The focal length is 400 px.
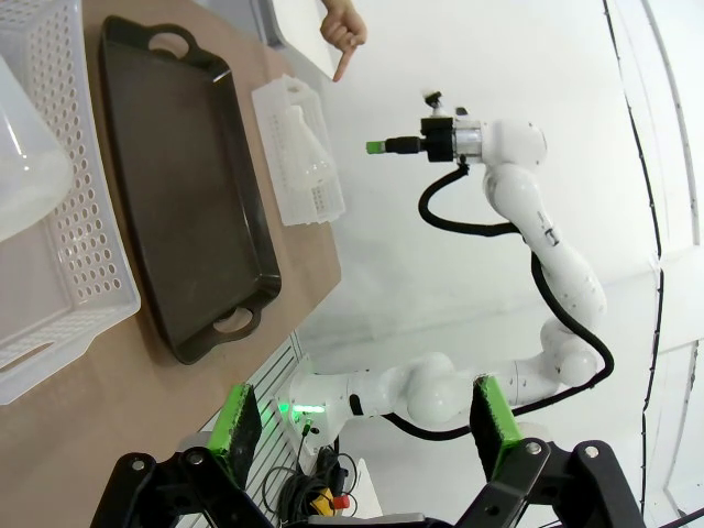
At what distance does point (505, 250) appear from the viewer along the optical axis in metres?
1.675

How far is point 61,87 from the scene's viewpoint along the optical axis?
22.9 cm

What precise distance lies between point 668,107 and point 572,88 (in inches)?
20.82

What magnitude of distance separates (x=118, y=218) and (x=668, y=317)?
2.191 m

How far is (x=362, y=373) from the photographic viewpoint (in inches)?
38.19

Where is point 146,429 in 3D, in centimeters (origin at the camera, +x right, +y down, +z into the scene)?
(-19.9, 15.6, 33.2)

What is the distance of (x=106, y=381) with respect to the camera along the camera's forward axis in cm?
30.0

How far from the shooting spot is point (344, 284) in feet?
6.109

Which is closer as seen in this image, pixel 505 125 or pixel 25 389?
pixel 25 389

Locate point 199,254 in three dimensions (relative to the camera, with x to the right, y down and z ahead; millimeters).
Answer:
(-190, -18, 476)

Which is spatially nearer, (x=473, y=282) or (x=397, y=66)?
(x=397, y=66)

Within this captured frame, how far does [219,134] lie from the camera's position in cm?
55.9

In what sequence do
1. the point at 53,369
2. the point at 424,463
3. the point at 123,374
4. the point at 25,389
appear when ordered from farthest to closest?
1. the point at 424,463
2. the point at 123,374
3. the point at 53,369
4. the point at 25,389

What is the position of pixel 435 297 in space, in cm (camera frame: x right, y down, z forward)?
(38.7, 13.1, 181.2)

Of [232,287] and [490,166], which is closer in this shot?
[232,287]

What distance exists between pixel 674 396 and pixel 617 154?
4.624 ft

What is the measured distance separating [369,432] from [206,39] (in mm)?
1872

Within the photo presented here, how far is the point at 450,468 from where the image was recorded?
6.256 feet

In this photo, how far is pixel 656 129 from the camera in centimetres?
134.0

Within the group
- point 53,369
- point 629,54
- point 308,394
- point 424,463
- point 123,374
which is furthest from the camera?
point 424,463

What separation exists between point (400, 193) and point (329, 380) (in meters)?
0.973

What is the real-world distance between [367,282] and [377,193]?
417 mm

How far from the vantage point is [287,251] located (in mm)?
744
